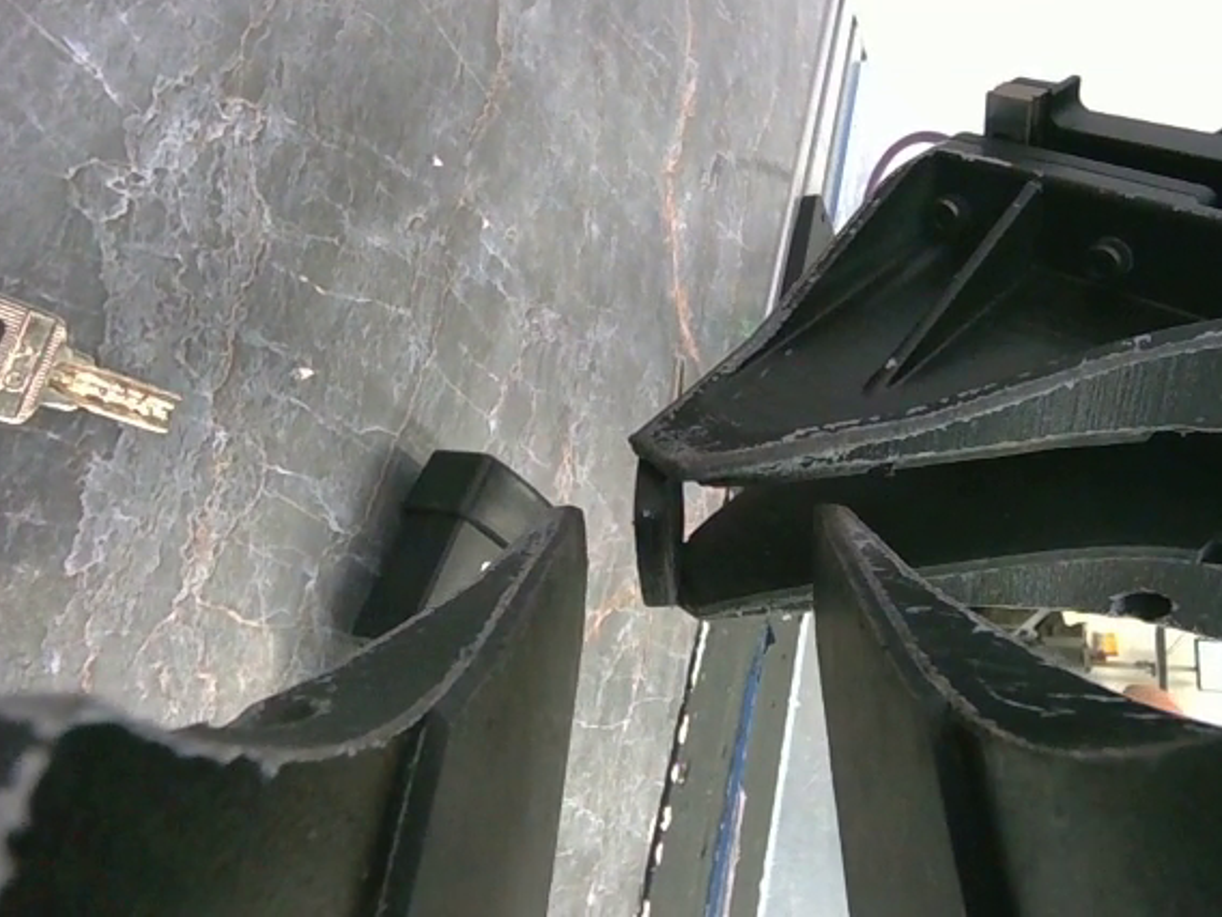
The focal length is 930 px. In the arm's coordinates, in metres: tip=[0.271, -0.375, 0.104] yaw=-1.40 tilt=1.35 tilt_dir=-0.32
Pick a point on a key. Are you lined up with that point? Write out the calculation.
Key: pixel (37, 373)
Spot straight below the gripper: (271, 527)
Error right in the picture ≈ -0.051 m
Error up in the picture ≈ 0.023 m
Picture right, in the arm's axes = (cos(yaw), sin(yaw)) = (cos(-1.40), sin(-1.40)) = (0.170, -0.985)
Picture up, in the arm's axes = (-sin(yaw), cos(yaw)) = (0.985, 0.170)
Move = error right * picture right + error up * picture up = -0.051 * (0.170, -0.985) + 0.023 * (0.985, 0.170) = (0.014, 0.054) m
New position = tip + move = (0.271, -0.375) + (0.014, 0.054) = (0.285, -0.321) m
Length of the move = sqrt(0.014^2 + 0.054^2) = 0.056 m
Lined up (within 0.02 m)? 0.056 >= 0.02, so no
